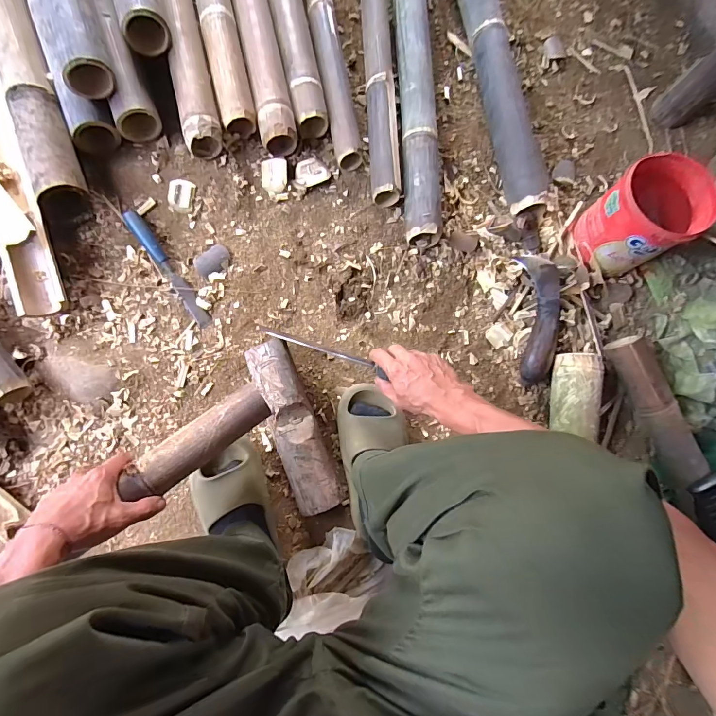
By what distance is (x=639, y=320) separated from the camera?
75.4 centimetres

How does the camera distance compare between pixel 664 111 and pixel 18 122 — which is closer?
pixel 18 122

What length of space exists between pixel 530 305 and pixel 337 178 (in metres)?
0.411

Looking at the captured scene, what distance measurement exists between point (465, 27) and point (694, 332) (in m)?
0.720

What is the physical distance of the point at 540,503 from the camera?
18.6 centimetres

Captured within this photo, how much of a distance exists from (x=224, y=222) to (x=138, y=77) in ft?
0.874

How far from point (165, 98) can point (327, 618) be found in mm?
895

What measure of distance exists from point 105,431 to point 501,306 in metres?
0.700

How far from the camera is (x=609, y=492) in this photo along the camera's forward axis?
0.603 feet

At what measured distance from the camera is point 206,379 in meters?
0.630

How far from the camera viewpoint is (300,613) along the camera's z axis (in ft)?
1.813

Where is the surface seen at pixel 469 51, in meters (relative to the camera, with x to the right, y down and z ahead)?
(0.212, -0.595, 0.813)

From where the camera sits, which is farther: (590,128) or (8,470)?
(590,128)

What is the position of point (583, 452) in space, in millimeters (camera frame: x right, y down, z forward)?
(116, 50, 210)

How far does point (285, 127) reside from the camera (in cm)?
66.1

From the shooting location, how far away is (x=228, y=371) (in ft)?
2.092

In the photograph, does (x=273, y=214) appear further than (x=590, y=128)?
No

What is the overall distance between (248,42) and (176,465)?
72.3 centimetres

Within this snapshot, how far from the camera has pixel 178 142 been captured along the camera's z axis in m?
0.692

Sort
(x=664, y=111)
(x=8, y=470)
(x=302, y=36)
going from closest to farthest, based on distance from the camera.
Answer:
(x=8, y=470) → (x=302, y=36) → (x=664, y=111)

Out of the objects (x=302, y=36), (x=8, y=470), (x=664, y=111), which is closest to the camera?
(x=8, y=470)

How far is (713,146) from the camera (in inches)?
32.58

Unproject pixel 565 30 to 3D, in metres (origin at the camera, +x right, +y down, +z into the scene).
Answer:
(0.417, -0.665, 0.867)
